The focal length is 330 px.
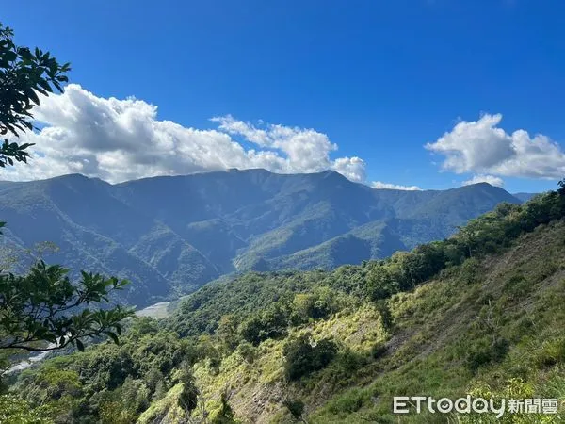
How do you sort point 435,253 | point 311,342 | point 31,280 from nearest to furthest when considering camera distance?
point 31,280 < point 311,342 < point 435,253

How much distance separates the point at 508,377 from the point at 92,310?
11.4m

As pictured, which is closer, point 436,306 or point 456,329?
point 456,329

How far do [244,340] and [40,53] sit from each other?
4604 centimetres

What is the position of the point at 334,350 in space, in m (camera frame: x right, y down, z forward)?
(4.91, 13.06, 31.05)

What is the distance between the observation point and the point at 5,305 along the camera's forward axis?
4227 millimetres

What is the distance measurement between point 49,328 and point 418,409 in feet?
34.3

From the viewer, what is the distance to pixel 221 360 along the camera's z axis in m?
45.8

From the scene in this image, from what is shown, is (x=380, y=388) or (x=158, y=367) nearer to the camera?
(x=380, y=388)

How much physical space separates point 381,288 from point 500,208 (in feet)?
149

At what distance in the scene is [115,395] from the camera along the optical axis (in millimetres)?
47188

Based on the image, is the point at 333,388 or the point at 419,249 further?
the point at 419,249

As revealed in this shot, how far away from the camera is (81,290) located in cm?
447

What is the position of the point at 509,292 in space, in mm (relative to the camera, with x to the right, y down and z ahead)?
(16419, 5813, 23844)

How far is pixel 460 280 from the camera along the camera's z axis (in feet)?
115

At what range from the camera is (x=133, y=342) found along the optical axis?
79.9 metres

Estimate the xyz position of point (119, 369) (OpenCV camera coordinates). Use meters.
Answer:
(-33.49, 32.33, 67.69)

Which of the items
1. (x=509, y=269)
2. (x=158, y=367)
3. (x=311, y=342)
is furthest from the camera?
(x=158, y=367)

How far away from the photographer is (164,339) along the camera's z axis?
73.8 m

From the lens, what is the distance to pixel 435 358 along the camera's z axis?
802 inches

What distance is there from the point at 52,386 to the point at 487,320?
161 ft

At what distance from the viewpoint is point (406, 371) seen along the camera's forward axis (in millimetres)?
21344

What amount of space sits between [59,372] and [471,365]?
38467 mm
